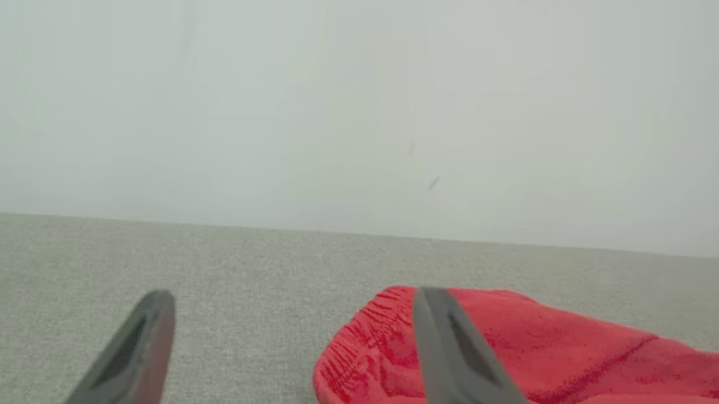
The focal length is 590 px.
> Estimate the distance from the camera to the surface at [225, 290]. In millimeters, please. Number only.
365
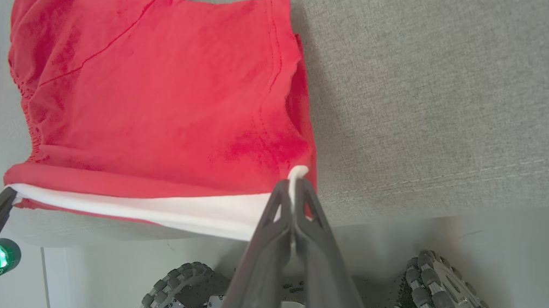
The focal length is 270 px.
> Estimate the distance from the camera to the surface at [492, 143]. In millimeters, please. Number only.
133
